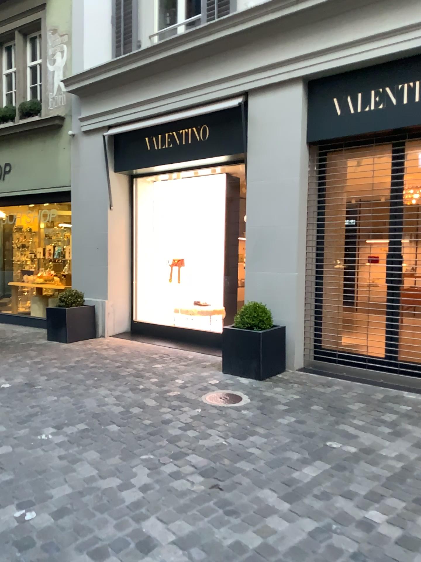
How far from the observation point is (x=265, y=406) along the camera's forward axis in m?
3.89

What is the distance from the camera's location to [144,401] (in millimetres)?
4020

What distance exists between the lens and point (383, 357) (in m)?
4.73

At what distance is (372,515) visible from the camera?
2.30 metres

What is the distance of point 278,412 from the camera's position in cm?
374

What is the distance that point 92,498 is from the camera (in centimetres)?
246

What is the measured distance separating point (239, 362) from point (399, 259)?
191 cm

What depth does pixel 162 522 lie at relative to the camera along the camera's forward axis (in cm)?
225

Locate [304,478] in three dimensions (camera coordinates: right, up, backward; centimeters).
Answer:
(55, -117, -266)

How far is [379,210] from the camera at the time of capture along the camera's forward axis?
4.69 metres

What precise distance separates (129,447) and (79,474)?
425 mm

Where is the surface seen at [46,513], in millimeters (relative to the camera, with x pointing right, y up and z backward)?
(-822, -1199, -2332)

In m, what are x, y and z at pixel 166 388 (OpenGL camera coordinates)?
(-0.41, -1.08, -4.40)

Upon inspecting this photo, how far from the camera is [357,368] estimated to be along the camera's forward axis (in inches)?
189

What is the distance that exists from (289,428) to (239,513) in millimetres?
1176

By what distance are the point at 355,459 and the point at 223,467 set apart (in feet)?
2.73
